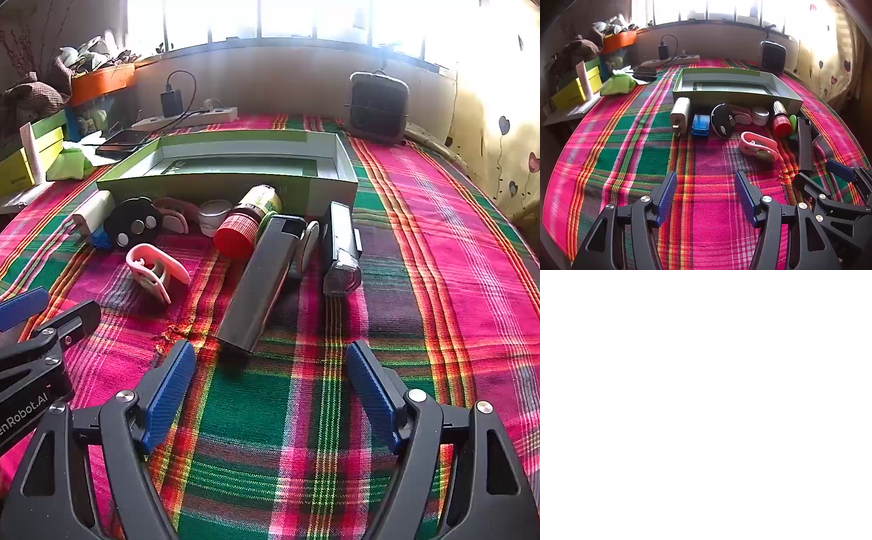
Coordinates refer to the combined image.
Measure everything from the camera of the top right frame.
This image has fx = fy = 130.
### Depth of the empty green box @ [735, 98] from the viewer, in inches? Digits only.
7.3

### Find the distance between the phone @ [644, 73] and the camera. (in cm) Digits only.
30.5

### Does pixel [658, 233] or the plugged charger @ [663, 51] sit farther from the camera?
plugged charger @ [663, 51]

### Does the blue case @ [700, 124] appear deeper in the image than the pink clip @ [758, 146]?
yes

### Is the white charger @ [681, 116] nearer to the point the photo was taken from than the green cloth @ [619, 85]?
yes

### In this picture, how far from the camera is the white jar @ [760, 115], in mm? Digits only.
172

